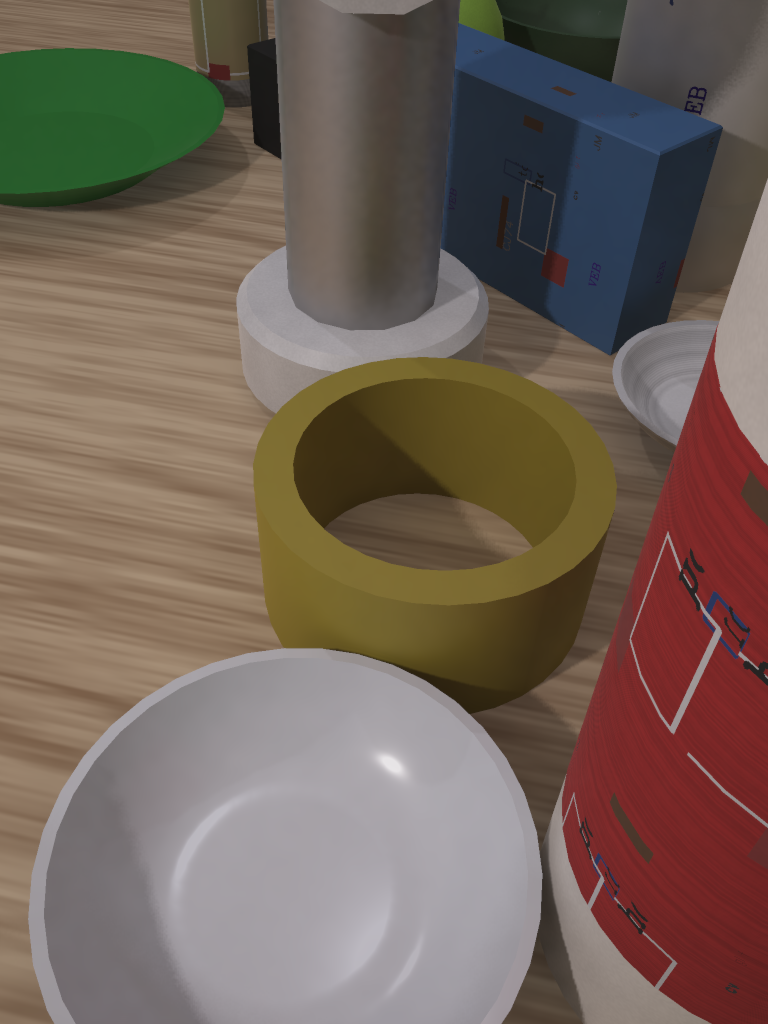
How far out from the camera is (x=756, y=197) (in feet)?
1.243

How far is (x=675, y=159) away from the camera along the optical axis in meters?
0.317

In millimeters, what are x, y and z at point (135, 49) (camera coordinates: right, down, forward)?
(-158, -295, 588)

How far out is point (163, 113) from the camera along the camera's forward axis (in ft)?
1.629

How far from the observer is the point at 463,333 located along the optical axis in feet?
1.039

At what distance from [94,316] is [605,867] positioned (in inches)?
11.88

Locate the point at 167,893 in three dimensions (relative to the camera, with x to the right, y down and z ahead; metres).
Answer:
(-0.049, 0.086, 0.209)

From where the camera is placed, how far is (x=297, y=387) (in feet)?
1.031

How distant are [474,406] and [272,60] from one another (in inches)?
10.46

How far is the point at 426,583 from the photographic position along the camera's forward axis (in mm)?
219

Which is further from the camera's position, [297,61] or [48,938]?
[297,61]

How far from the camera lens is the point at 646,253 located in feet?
1.116

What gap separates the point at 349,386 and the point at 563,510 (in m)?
0.072

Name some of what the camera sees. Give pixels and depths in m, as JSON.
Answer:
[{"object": "box", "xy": [570, 189], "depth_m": 0.344}, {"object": "bowl", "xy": [288, 856], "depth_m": 0.216}]

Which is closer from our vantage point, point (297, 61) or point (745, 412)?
point (745, 412)

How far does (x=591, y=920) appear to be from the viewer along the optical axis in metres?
0.175

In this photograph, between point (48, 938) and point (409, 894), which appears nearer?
point (48, 938)

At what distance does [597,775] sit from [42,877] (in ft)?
0.380
